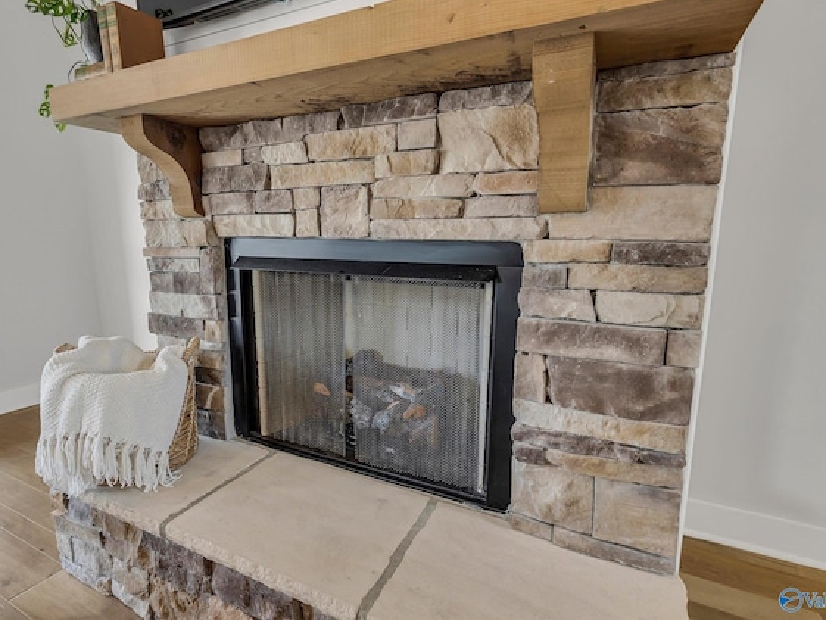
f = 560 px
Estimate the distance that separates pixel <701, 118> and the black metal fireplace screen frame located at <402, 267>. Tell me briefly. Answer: Straight line: 0.81 metres.
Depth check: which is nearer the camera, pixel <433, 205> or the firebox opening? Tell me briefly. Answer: Pixel <433, 205>.
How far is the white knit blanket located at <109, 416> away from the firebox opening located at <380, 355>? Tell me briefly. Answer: Looks like 0.80 metres.
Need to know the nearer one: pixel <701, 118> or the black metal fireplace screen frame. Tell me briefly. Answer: Pretty sure it's pixel <701, 118>.
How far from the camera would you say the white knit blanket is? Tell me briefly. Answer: The camera is 1.59 metres from the white knit blanket.
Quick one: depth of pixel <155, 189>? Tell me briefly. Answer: About 2.00 metres from the camera.
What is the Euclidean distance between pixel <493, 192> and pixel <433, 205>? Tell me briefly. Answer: Roughly 0.17 metres.
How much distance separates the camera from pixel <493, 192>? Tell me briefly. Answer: I'd estimate 1.41 metres.
